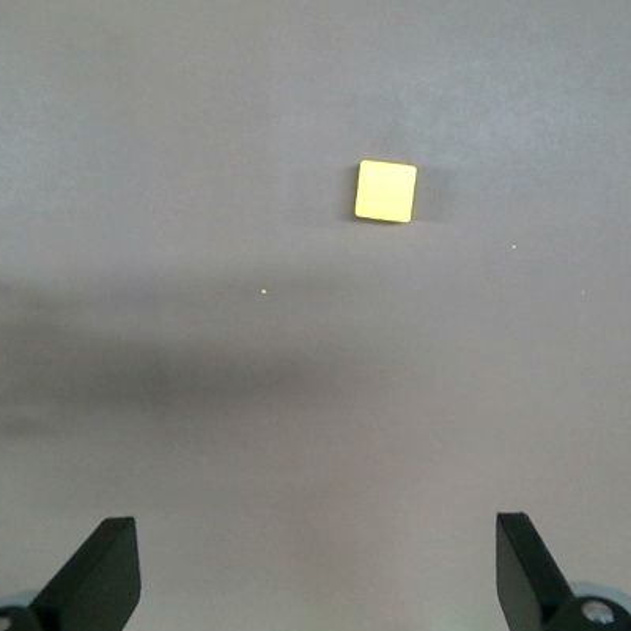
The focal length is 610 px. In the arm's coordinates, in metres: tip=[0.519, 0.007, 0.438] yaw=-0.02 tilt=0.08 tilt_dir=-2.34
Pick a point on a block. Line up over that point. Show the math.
Block: at (386, 189)
Where the gripper would land: (368, 285)
Error right in the picture ≈ 0.018 m
Error up in the picture ≈ 0.092 m
Picture right, in the arm's axes = (cos(yaw), sin(yaw)) = (cos(-0.02), sin(-0.02)) = (1.000, -0.020)
Picture up, in the arm's axes = (-sin(yaw), cos(yaw)) = (0.020, 1.000)
Move = error right * picture right + error up * picture up = 0.018 * (1.000, -0.020) + 0.092 * (0.020, 1.000) = (0.020, 0.092) m
Target = tip + move = (0.519, 0.007) + (0.020, 0.092) = (0.539, 0.099) m
Length of the move = sqrt(0.020^2 + 0.092^2) = 0.094 m
Lined up before moving (within 0.02 m)? 0.094 >= 0.02, so no
